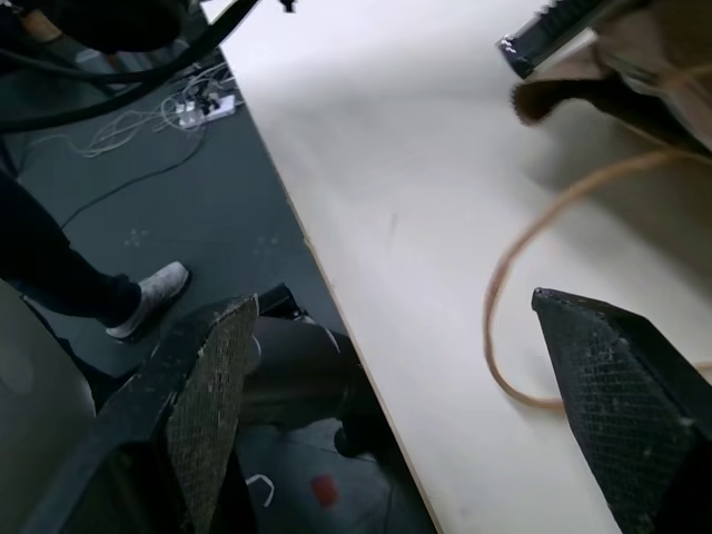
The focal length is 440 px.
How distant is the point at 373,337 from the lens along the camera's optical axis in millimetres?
212

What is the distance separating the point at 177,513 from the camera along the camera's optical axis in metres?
0.063

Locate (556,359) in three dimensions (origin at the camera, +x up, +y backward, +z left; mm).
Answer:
(-20, -94, -44)

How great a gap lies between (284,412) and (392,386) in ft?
0.736

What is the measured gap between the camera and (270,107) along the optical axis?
1.068 ft

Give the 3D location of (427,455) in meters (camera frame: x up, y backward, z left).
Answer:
(-0.076, -0.174, -0.030)

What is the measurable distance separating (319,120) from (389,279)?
0.451 ft

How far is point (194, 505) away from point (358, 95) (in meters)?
0.285

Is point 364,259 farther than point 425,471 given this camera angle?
Yes

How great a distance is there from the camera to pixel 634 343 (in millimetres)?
69

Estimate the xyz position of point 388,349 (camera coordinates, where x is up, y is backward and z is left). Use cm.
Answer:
(-3.9, -20.5, -1.8)

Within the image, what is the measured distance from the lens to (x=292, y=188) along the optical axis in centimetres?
28.1

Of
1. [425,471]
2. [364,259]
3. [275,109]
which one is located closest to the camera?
[425,471]

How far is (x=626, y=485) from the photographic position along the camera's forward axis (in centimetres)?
6.9

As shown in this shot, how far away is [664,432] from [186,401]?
6.8 centimetres

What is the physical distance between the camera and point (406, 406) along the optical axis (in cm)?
18.7

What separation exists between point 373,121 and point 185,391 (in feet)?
0.832

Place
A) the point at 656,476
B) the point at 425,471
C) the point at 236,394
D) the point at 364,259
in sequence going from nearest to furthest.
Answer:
the point at 656,476, the point at 236,394, the point at 425,471, the point at 364,259

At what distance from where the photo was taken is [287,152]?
0.978 ft

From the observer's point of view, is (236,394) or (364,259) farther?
(364,259)

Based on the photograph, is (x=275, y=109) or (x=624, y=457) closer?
(x=624, y=457)

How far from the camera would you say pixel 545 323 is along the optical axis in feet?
0.323

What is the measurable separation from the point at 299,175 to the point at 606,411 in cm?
23.8
